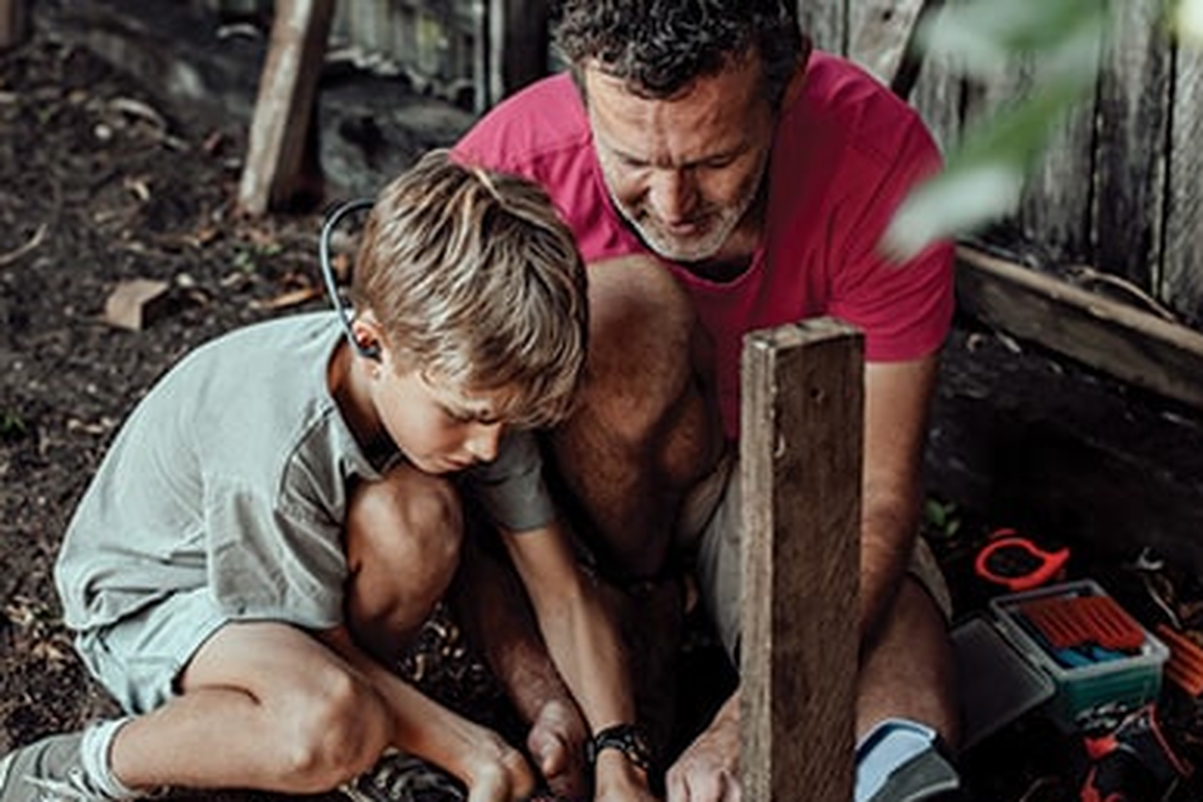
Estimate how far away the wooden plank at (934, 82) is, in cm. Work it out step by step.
Edges: (913, 17), (955, 140)
Real span across the line of sight: about 22.7 cm
Apparent span = sqrt((955 - 913)^2 + (140 - 17)^2) = 130 px
Focal length: about 2250 px
Distance = focal length * real span / apparent span = 2250 * 22.7 / 130 = 392.9 cm
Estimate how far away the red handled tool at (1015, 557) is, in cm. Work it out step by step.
Edges: (978, 549), (1061, 576)
Real span across the line of sight: about 13.5 cm
Apparent span = sqrt((1061 - 978)^2 + (576 - 549)^2) = 87 px
Distance = focal length * real span / apparent span = 2250 * 13.5 / 87 = 349.1 cm
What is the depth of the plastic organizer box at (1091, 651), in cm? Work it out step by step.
Edges: (992, 603), (1157, 697)
Real span across the line of sight: about 27.0 cm
Apparent span = sqrt((1157 - 992)^2 + (697 - 603)^2) = 190 px
Distance = focal length * real span / apparent span = 2250 * 27.0 / 190 = 319.7 cm
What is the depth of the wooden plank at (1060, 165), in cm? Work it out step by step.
Edges: (1088, 88), (1081, 258)
Real span across the line of sight: about 28.4 cm
Apparent span = sqrt((1088 - 1081)^2 + (258 - 88)^2) = 170 px
Distance = focal length * real span / apparent span = 2250 * 28.4 / 170 = 375.9 cm
